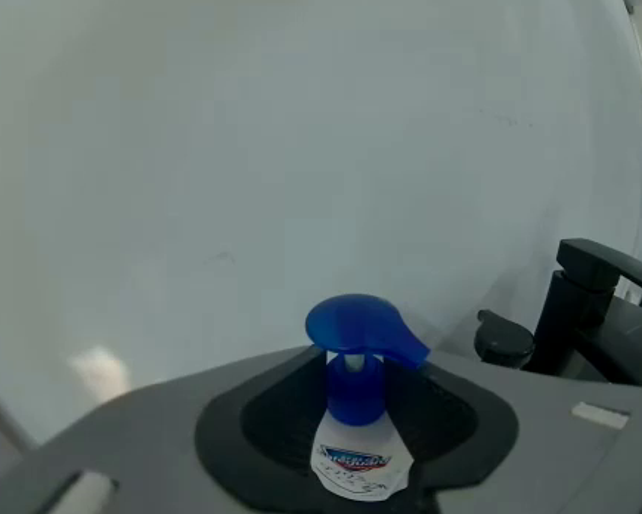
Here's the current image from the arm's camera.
is the surface at [360, 107] further away than 5 centimetres from cam
yes

Could you work out the distance between the surface at [180, 296] and the surface at [377, 86] in cm?
15.9 centimetres

Compute the depth of the surface at [250, 204] in camera coordinates. (in cm)
11.0 centimetres

